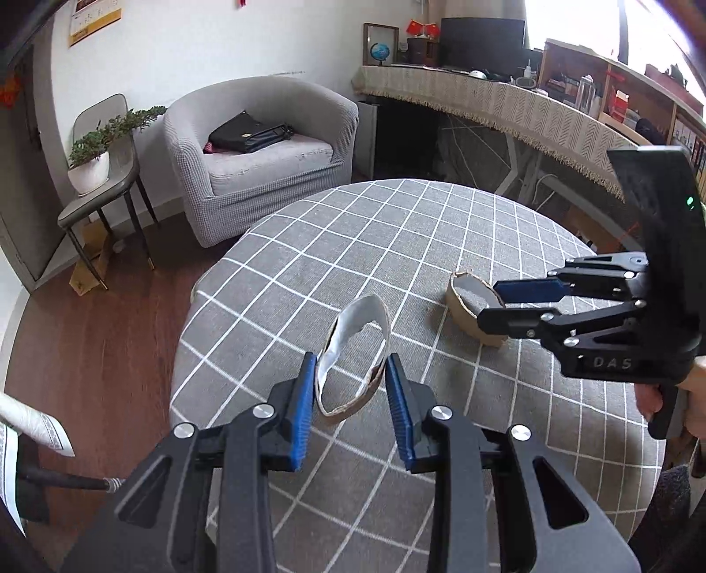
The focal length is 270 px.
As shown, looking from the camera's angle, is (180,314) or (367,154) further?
(367,154)

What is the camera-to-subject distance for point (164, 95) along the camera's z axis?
807 mm

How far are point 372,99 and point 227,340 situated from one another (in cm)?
154.2

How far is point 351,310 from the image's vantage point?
0.468ft

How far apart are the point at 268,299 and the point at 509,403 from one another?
18.3 centimetres

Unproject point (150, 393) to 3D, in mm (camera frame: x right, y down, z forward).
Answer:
(-602, 306, 608)

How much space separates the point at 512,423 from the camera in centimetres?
13.1

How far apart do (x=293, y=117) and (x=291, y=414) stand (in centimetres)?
124.9

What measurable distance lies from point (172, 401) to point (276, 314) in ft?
0.314

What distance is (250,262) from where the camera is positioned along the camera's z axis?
21.8 centimetres

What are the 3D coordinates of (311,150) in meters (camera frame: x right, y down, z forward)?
(-0.147, -0.523, 0.900)

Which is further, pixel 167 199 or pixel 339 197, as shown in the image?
pixel 167 199

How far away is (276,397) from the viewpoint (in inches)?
3.37

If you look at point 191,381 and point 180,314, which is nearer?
point 191,381

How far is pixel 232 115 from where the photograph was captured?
0.996 metres

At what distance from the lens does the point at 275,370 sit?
0.514 feet

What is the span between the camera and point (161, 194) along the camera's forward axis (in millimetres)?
1137
